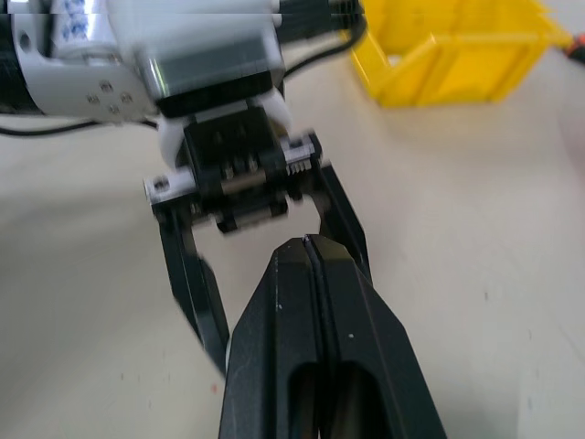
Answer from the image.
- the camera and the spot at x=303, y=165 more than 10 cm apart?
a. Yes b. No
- a
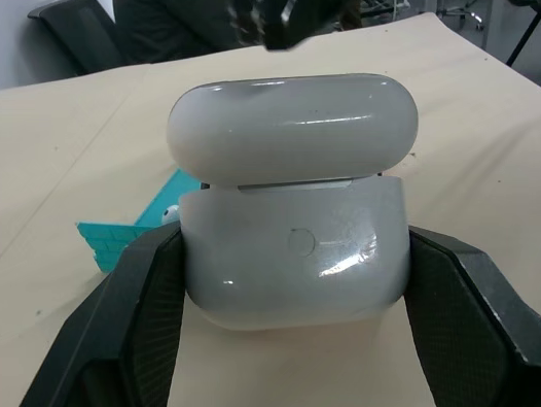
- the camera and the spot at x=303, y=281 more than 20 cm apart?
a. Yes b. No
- b
